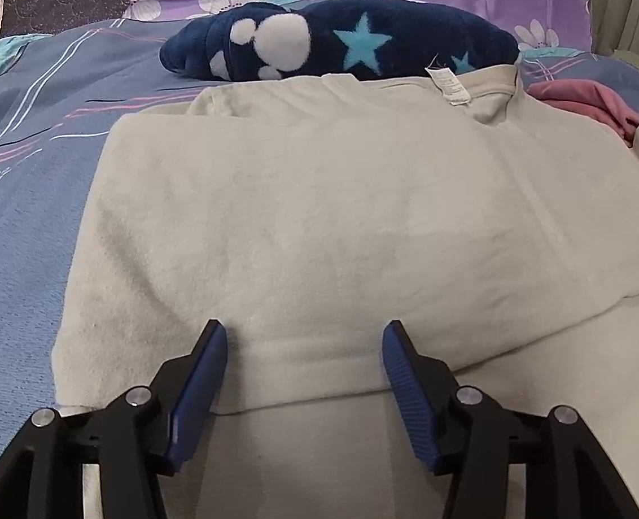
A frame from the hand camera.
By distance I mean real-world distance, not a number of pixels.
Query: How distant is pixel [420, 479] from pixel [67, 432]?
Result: roughly 3.9 inches
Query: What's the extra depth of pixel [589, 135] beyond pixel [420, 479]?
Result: roughly 6.3 inches
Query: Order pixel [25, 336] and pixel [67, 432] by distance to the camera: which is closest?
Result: pixel [67, 432]
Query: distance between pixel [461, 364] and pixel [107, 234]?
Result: roughly 6.1 inches
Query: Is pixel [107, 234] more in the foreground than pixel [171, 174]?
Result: yes
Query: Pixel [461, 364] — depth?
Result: roughly 4.4 inches
